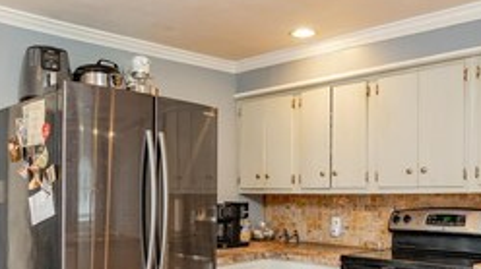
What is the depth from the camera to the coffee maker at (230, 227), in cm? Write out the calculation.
Opposite edges: (232, 201), (232, 247)
Physical size across the line of sight ≈ 34.1 cm
Size in pixels = 247 − 201 = 46 px
Focal length ≈ 550 px
Distance = focal length × physical size / size in pixels = 550 × 34.1 / 46 = 407.7 cm
